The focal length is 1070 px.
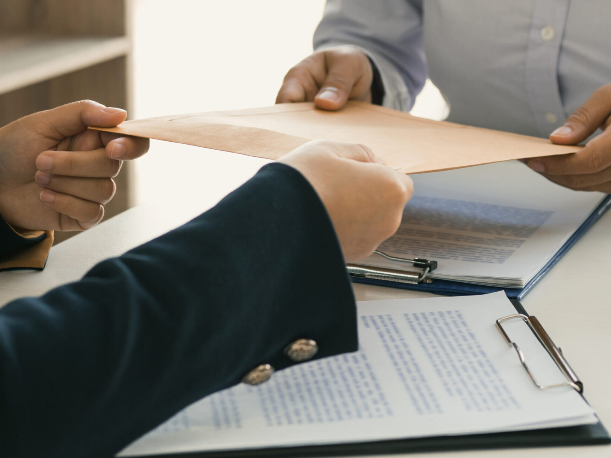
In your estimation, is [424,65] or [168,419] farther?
[424,65]

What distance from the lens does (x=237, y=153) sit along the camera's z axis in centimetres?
99

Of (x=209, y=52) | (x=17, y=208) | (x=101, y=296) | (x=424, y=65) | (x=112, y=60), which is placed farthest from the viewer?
(x=209, y=52)

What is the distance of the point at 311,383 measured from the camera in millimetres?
827

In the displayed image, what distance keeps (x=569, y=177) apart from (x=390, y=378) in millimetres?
436

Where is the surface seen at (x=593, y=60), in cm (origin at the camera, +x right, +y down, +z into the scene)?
(42, -24, 150)

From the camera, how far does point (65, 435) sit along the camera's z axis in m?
0.68

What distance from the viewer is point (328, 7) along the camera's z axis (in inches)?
69.0

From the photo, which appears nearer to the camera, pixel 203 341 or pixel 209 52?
pixel 203 341

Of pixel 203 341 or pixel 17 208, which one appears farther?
pixel 17 208

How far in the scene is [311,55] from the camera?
1.43 metres

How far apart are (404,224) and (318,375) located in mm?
362

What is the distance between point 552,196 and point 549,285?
28 centimetres

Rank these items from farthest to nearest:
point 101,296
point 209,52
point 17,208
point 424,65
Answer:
point 209,52, point 424,65, point 17,208, point 101,296

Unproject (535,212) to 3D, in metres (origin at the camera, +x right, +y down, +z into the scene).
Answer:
(0.26, -0.02, 1.21)

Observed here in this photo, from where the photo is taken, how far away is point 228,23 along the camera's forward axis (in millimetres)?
4642

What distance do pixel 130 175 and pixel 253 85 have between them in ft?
5.17

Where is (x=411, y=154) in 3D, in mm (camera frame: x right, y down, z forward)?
(103, -72, 1033)

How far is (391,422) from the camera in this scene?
29.9 inches

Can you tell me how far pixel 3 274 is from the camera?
1.10 metres

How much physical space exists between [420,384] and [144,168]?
9.77ft

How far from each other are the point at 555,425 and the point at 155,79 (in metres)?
3.72

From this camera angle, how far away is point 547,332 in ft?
2.98
